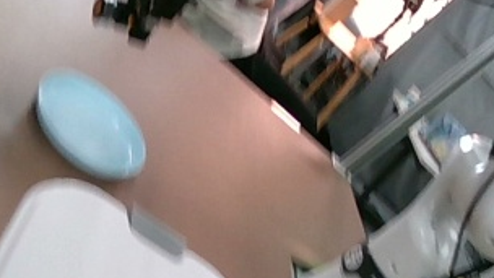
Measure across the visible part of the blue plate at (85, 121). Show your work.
Actual size ≈ 18.6 cm
Opposite edges: (42, 79), (136, 173)
Apparent size = √((136 − 42)² + (173 − 79)²) = 133 px
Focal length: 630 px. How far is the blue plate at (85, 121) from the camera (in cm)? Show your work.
Distance from the camera = focal length × actual size ÷ apparent size = 630 × 18.6 ÷ 133 = 88.1 cm
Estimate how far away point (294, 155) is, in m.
1.535
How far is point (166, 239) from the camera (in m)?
0.583
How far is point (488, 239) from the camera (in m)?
0.887
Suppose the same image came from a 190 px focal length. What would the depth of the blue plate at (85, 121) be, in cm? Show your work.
Distance from the camera = focal length × actual size ÷ apparent size = 190 × 18.6 ÷ 133 = 26.6 cm
